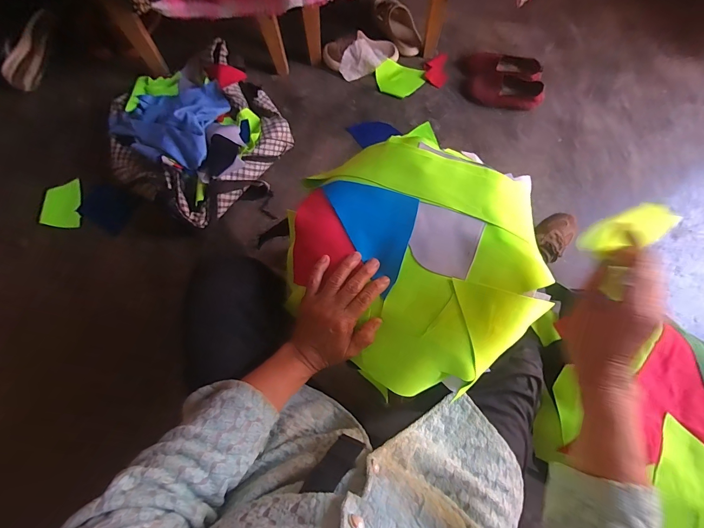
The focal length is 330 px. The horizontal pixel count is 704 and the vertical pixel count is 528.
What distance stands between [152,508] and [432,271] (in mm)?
365

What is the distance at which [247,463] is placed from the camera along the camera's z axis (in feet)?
1.187

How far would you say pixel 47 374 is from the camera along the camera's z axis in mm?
894

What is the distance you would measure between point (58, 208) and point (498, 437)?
112.0 centimetres

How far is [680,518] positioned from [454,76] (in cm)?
111.3

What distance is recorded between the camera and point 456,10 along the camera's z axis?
962 millimetres

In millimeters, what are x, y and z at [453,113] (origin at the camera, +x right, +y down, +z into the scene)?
(309, -454, 1004)

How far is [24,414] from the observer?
2.911 ft

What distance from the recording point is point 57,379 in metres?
0.914

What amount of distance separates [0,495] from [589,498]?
1328mm

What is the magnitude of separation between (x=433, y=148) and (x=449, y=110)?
638mm

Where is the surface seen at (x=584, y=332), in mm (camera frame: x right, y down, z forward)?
(219, 64, 306)

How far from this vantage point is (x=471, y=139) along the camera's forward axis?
980 millimetres

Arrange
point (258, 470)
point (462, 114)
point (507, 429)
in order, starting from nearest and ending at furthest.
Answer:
point (258, 470), point (507, 429), point (462, 114)

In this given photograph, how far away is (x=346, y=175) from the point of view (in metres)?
0.468

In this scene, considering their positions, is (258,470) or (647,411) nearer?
(258,470)

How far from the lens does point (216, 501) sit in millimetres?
333

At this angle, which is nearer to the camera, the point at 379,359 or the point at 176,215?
the point at 379,359

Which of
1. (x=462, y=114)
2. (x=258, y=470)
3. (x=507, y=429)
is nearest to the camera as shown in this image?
(x=258, y=470)

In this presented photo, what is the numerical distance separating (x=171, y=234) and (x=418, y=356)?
2.394 feet

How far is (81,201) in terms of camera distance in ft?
2.989

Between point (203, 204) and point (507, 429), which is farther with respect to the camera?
point (203, 204)

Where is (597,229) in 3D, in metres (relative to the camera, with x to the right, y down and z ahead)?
(0.237, -0.033, 0.315)
